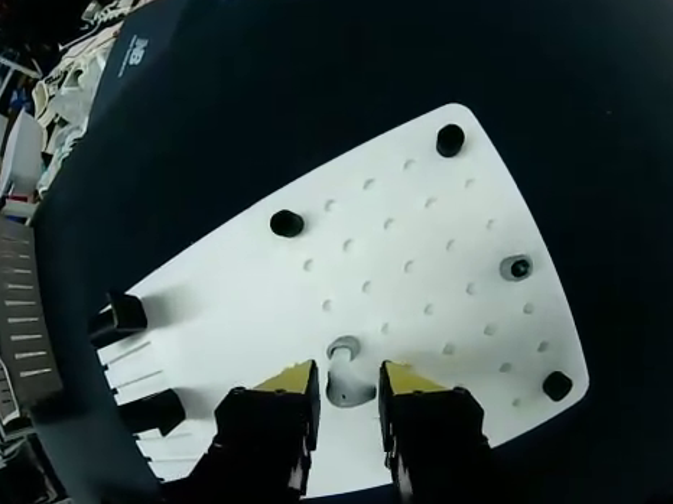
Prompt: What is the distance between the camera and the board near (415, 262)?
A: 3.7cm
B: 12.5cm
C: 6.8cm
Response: B

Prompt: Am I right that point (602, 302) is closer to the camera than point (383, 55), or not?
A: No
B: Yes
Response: B

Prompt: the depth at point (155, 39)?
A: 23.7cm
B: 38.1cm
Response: B

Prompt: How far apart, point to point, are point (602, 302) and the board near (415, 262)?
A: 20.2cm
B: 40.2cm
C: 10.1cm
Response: C

